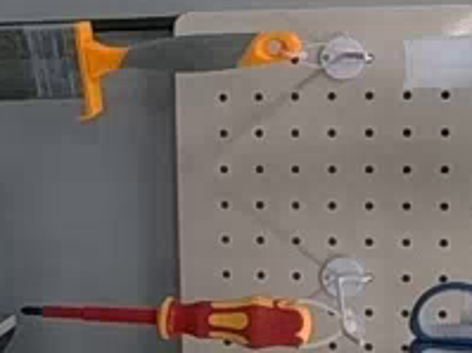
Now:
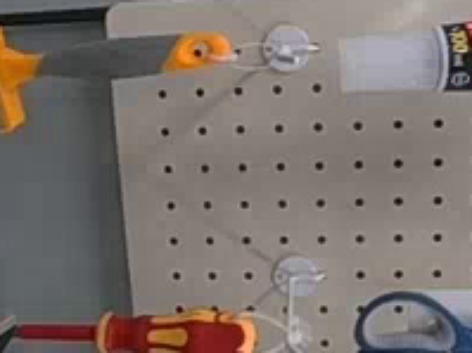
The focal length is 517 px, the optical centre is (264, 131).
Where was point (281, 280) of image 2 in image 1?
[328, 281]
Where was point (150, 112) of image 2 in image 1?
[210, 114]
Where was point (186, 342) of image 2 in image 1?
[246, 326]
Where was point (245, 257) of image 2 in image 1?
[294, 257]
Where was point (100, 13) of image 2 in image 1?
[169, 22]
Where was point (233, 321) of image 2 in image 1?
[291, 307]
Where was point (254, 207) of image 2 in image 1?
[305, 208]
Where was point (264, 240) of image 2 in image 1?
[313, 241]
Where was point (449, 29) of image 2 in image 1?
out of view
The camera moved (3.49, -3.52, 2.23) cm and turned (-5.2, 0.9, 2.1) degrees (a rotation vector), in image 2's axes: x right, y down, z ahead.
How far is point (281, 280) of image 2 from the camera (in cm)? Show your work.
Same point in image 1: (328, 281)
Lens distortion: small
With the camera's turn undone = (328, 281) rotated by (5.2, -0.9, -2.1) degrees = (323, 229)
Parallax in y = 229 - 280 = -51 px
Pixels from centre = 229 - 131 = 98 px
Depth = (focal length * move down - pixels from centre * move ahead) / parallax = (517 * (-3.52) - 98 * 2.23) / (-51) = (-1819.84 - 218.54) / (-51) = -2038.38 / (-51) = 40.0 cm
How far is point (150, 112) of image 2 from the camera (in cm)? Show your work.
Same point in image 1: (210, 114)
Lens distortion: small
With the camera's turn undone = (210, 114) rotated by (5.2, -0.9, -2.1) degrees = (200, 69)
Parallax in x = 200 - 150 = 50 px
Pixels from centre = 200 - 264 = -64 px
Depth = (focal length * move right - pixels from centre * move ahead) / parallax = (517 * 3.49 - (-64) * 2.23) / 50 = (1804.33 - (-142.72)) / 50 = 1947.05 / 50 = 38.9 cm
